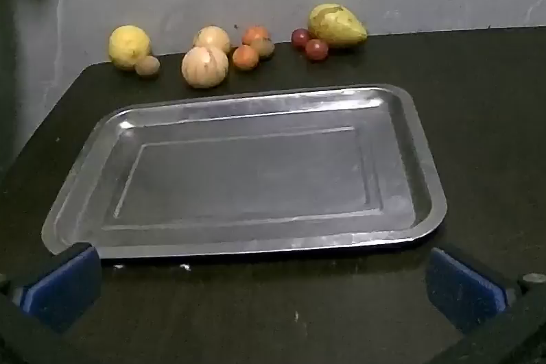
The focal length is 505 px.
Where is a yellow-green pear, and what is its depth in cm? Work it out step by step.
Position in the image: (336, 25)
Opposite edges: (310, 12), (364, 40)
Span in the image = √((364 - 310)² + (40 - 12)²) = 61 px
True span ≈ 6.5 cm
Depth = focal length · true span / span in the image = 505 · 6.5 / 61 = 53.8 cm
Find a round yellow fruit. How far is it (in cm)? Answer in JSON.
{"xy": [129, 45], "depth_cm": 57.8}
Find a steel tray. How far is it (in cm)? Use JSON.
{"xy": [424, 191], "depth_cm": 32.1}
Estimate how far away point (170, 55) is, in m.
0.623
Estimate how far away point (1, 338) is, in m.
0.066
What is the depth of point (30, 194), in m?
0.402
